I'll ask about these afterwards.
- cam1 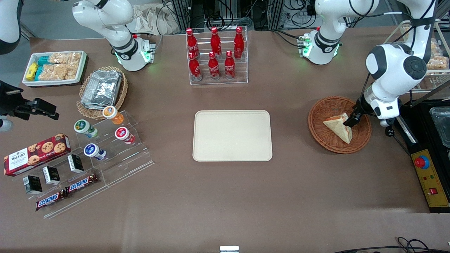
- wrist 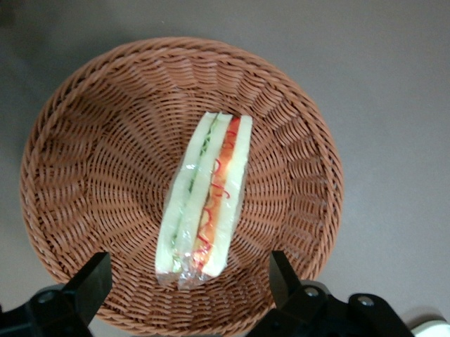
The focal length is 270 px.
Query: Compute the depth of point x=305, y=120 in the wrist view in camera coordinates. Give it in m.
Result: Point x=305, y=120 in the wrist view lies at roughly 0.241 m from the camera.
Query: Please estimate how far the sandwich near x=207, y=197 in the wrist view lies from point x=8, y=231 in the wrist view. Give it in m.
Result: Taking depth into account, the sandwich near x=207, y=197 in the wrist view and point x=8, y=231 in the wrist view are 0.251 m apart.
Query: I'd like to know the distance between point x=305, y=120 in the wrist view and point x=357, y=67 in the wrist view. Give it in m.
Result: Straight-line distance, point x=305, y=120 in the wrist view to point x=357, y=67 in the wrist view: 0.104 m.
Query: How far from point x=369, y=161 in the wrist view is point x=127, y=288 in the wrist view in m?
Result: Measured point to point, point x=127, y=288 in the wrist view and point x=369, y=161 in the wrist view are 0.302 m apart.
